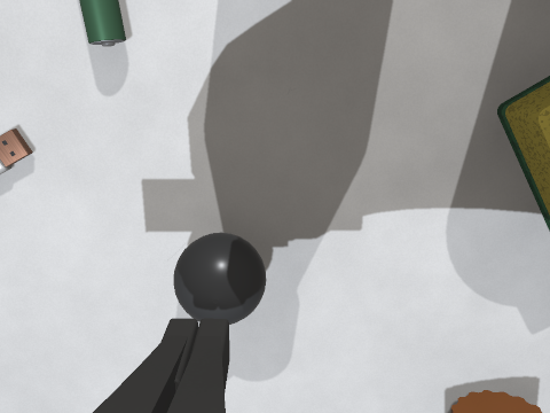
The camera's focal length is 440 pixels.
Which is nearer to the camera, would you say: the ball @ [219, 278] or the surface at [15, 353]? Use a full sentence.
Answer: Looking at the ball @ [219, 278] and the surface at [15, 353], the camera sits closer to the ball @ [219, 278].
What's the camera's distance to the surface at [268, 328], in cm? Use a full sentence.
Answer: The depth of the surface at [268, 328] is 22.1 cm.
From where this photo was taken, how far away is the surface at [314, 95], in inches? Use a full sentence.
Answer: The surface at [314, 95] is at a depth of 7.4 in.
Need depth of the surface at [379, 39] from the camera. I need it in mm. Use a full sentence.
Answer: The surface at [379, 39] has a depth from the camera of 182 mm.
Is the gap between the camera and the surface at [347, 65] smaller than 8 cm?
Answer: No.
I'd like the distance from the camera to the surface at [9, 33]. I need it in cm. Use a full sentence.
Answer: The surface at [9, 33] is at a depth of 17.8 cm.
